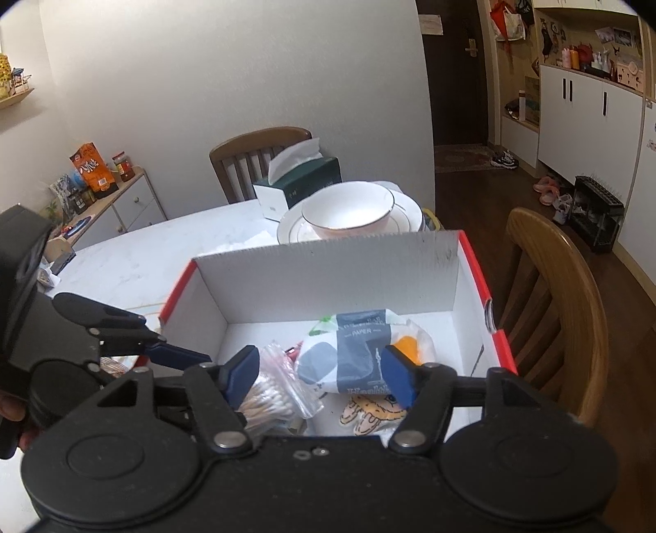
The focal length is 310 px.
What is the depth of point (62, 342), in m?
0.13
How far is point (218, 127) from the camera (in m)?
1.09
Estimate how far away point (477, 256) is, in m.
1.47
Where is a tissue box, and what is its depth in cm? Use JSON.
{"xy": [310, 176], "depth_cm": 51.7}
